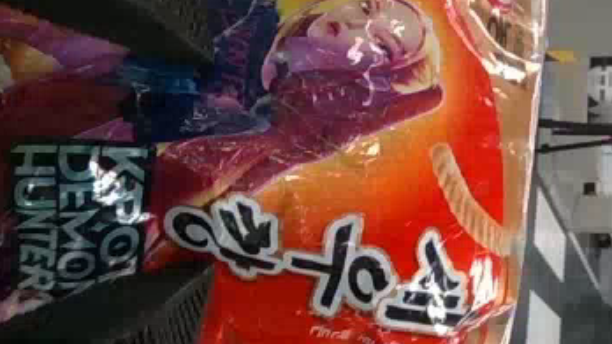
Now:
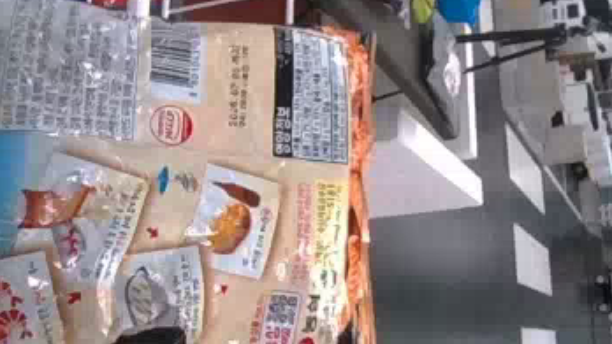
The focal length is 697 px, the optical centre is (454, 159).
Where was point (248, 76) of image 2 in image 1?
out of view
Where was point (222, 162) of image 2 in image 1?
out of view
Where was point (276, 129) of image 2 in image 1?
out of view
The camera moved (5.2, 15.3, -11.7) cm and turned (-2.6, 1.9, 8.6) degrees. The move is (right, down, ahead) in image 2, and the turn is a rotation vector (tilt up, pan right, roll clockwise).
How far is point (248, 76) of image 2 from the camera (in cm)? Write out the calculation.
In image 1: out of view, so can't triangulate
Depth by eye: about 25.4 cm
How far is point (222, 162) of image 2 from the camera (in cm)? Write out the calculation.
In image 1: out of view, so can't triangulate
Depth by eye: about 24.3 cm
